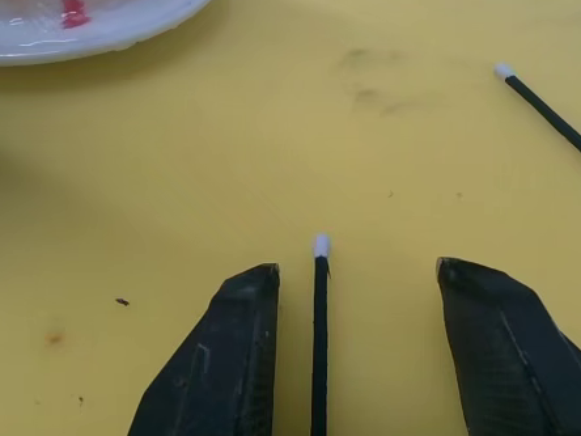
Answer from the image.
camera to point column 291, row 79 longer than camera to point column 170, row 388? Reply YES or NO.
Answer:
YES
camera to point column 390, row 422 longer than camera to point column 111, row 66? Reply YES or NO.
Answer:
NO
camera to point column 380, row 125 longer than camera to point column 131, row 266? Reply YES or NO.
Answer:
YES
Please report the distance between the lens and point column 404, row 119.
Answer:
0.150 meters
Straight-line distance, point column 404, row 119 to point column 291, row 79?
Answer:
0.038 meters
